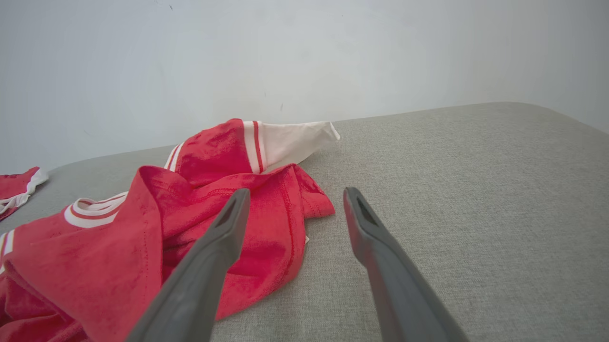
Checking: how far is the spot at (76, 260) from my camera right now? That's 16 cm.
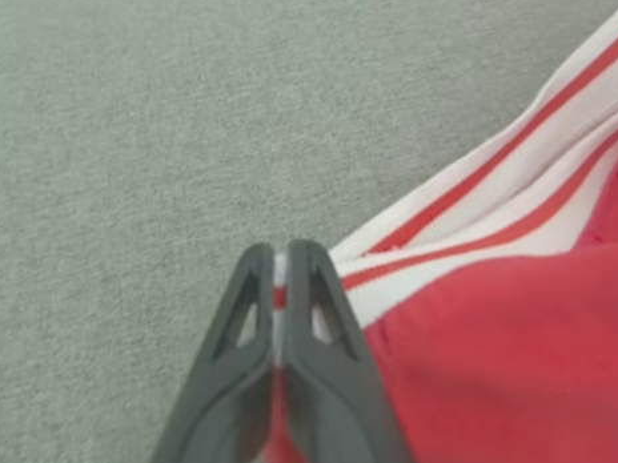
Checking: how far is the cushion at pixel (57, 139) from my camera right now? That's 22 cm.
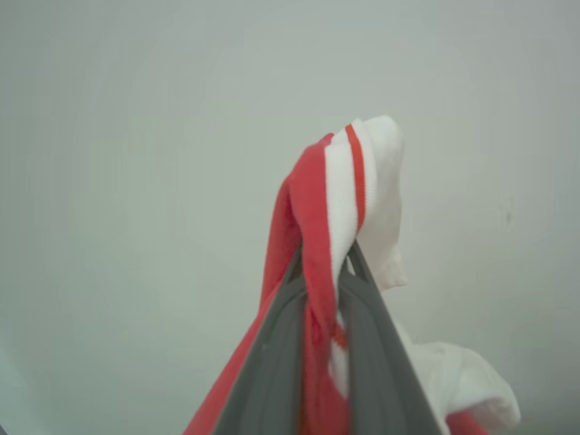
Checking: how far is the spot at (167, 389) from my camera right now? That's 54 cm.
